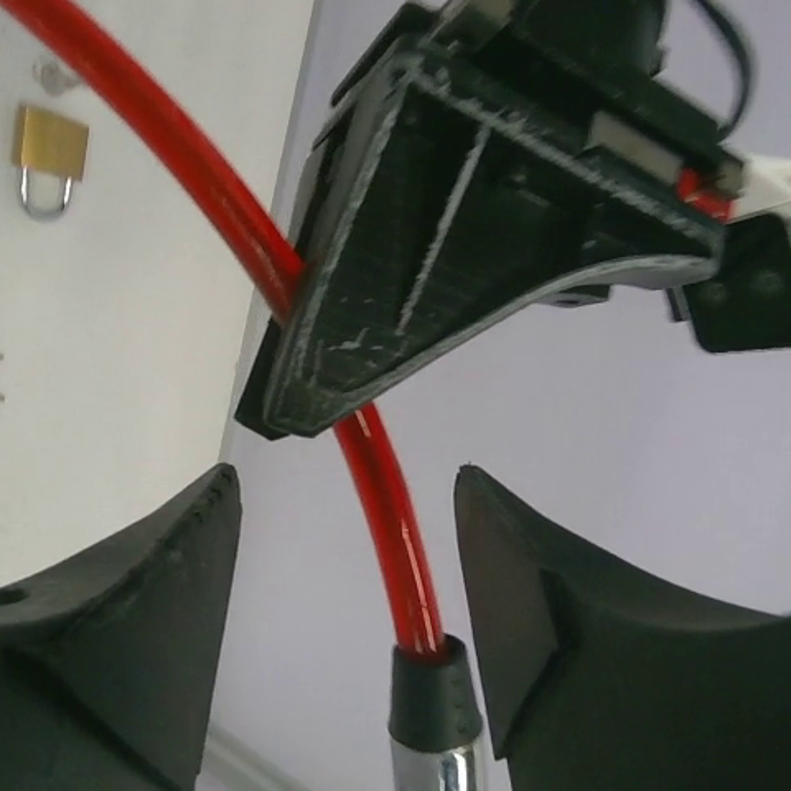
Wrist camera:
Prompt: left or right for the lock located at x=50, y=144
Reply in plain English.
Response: The answer is left.

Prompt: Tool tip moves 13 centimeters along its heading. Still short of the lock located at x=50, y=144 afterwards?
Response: Yes.

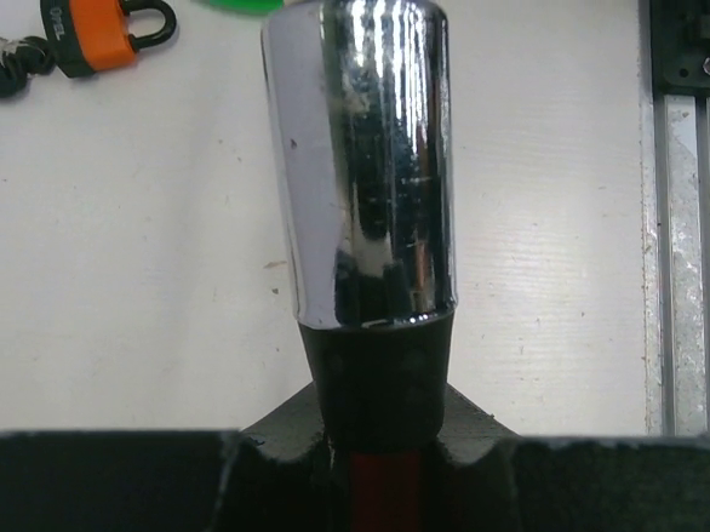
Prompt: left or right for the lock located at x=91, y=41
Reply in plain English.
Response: The answer is left.

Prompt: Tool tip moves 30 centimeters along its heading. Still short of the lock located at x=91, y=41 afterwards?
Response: No.

